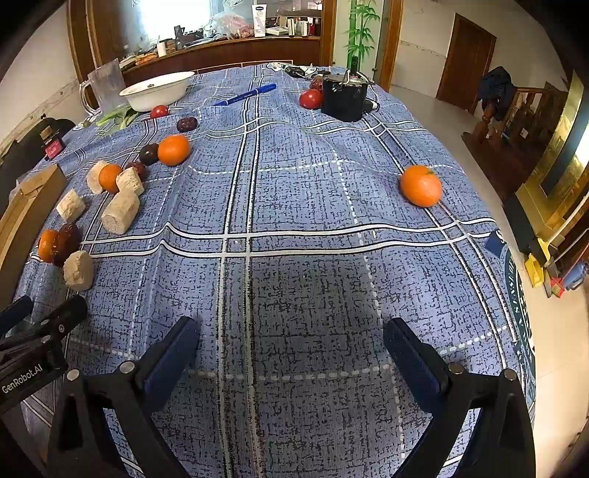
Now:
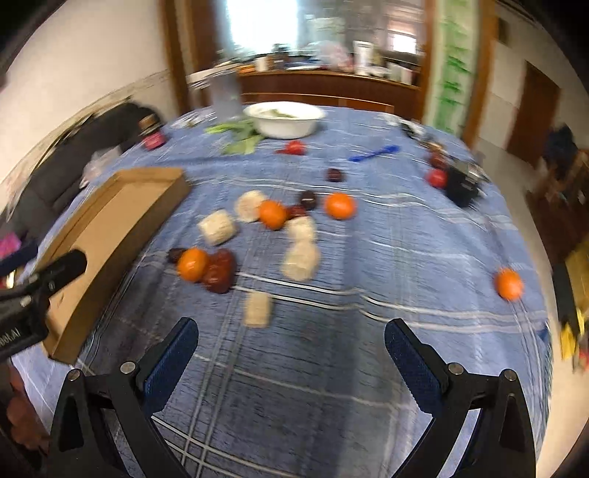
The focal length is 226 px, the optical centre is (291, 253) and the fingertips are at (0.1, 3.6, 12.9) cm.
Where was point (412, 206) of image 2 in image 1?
[269, 127]
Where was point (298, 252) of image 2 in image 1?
[111, 202]
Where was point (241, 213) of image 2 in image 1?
[91, 186]
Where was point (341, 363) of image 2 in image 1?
[143, 315]
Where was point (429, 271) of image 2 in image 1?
[279, 187]
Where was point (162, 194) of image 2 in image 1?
[39, 192]
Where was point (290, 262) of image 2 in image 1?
[104, 214]
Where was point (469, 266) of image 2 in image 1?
[346, 172]
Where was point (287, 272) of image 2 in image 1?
[107, 227]
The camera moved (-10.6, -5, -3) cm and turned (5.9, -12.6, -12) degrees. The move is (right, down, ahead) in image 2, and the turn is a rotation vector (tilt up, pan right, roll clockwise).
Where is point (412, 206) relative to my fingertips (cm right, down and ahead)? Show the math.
Same point in image 1: (269, 127)
Lens distortion: too large to triangulate
Depth ≈ 26.1 cm
Right of the camera ≈ 15.9 cm
Down from the camera ≈ -6.1 cm
Offset = (right, down, depth) − fingertips = (15.9, -6.1, 26.1) − (0.1, 3.6, 12.9) = (15.8, -9.7, 13.2) cm
Between the fingers? no
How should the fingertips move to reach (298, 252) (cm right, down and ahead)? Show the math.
Same point in image 1: (111, 202)
Lens distortion: too large to triangulate
Depth ≈ 19.8 cm
Right of the camera = (x − centre x) × depth ÷ focal length = (298 − 291) × 19.8 ÷ 226 = 0.6 cm
Down from the camera = (y − centre y) × depth ÷ focal length = (252 − 253) × 19.8 ÷ 226 = -0.1 cm
Offset = (right, down, depth) − fingertips = (0.6, -0.1, 19.8) − (0.1, 3.6, 12.9) = (0.5, -3.7, 6.9) cm
Between the fingers? no
